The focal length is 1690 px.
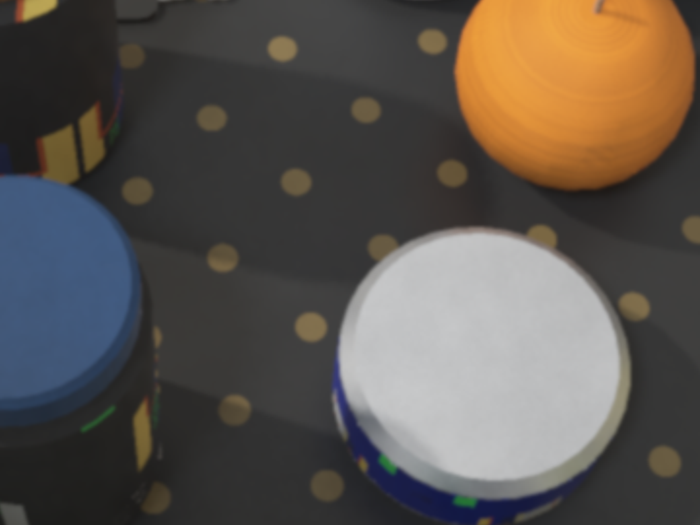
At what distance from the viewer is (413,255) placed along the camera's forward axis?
19.74 inches

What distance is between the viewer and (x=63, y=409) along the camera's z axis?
39.3 centimetres

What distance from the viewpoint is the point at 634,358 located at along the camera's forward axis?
1.742 feet

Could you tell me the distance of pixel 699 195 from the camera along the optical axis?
0.558 meters

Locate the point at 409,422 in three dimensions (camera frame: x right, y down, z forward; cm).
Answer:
(1.7, 4.5, 47.8)

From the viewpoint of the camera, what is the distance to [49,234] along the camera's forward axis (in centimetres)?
40.2

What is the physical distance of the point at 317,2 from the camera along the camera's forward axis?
22.84 inches

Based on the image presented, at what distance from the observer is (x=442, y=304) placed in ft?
1.625

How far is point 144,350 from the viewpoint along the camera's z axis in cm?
41.2

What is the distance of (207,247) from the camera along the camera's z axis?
536mm
